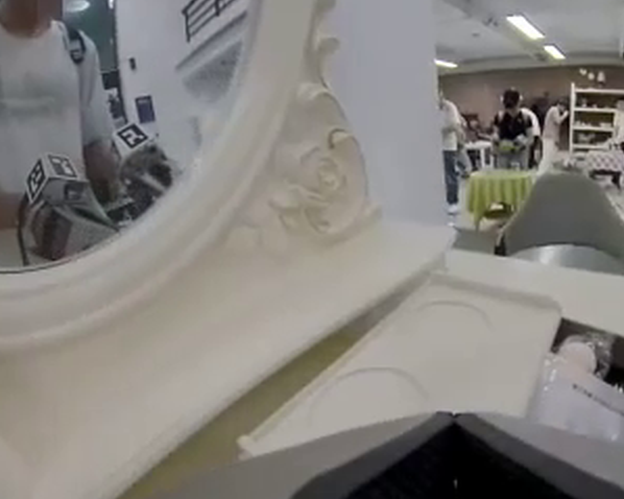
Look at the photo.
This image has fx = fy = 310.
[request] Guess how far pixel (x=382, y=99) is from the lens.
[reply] 0.467 meters
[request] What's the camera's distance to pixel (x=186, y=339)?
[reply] 0.302 meters
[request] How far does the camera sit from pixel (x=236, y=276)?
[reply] 0.347 meters
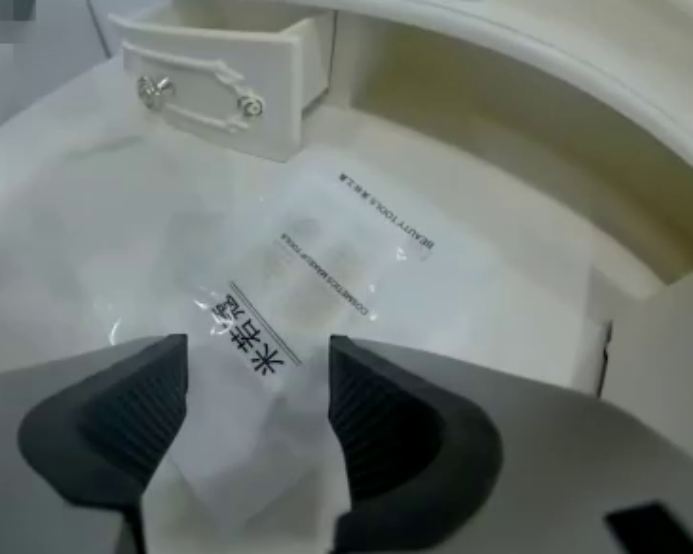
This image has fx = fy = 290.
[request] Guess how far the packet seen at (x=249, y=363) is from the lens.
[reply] 0.113 meters
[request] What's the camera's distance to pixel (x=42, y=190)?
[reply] 0.120 meters
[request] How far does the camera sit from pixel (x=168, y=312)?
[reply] 0.113 meters
